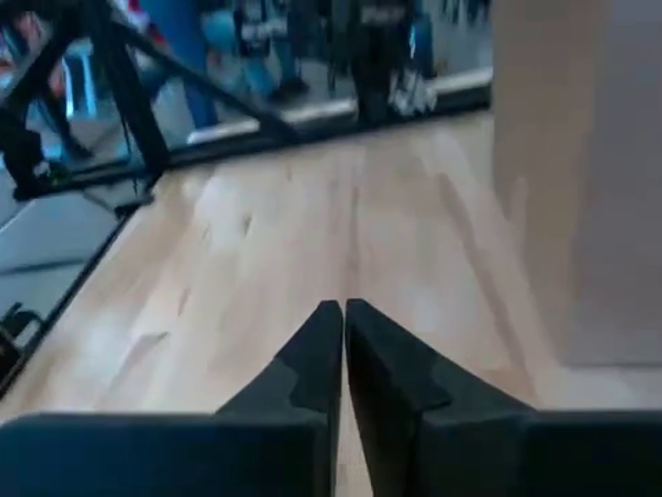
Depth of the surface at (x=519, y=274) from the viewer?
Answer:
The camera is 368 millimeters from the surface at (x=519, y=274).
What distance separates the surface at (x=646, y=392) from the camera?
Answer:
About 261 millimeters.
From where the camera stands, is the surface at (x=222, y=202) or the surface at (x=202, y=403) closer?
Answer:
That would be the surface at (x=202, y=403).
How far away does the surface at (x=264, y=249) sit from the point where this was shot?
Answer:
Its depth is about 484 millimeters.
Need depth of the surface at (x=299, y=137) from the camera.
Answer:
712 millimeters, roughly.
